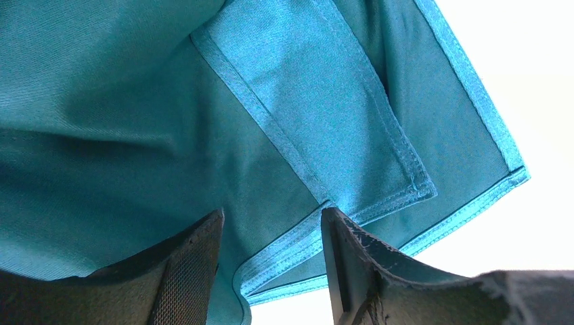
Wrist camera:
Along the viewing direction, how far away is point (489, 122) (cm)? 15.2 cm
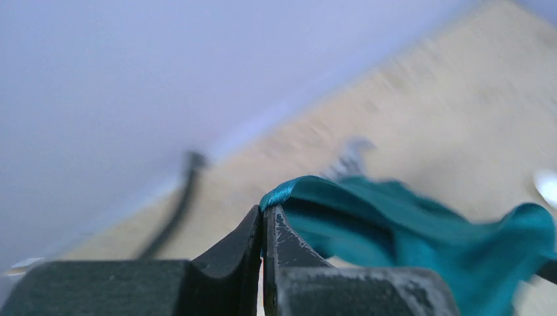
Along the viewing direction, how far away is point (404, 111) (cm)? 53.5 cm
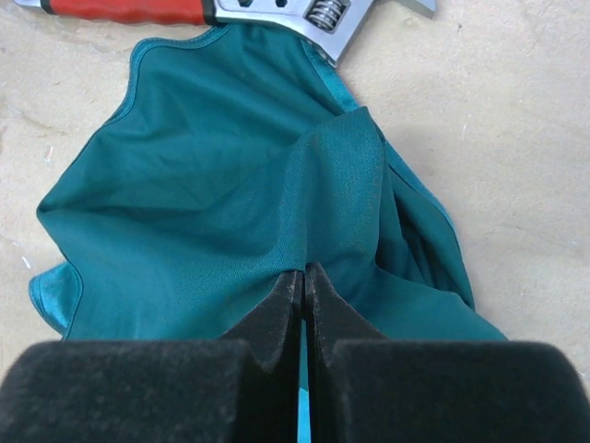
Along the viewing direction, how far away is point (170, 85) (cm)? 23.5 cm
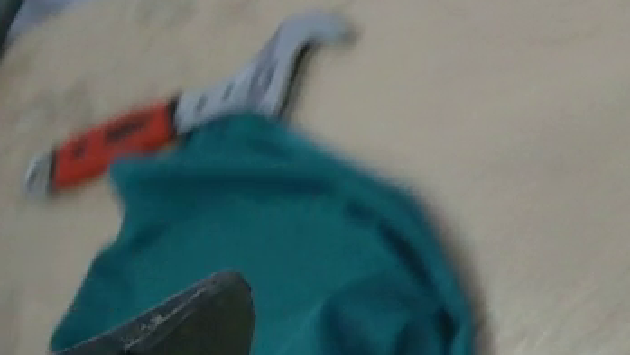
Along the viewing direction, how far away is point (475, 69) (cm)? 41.9 cm
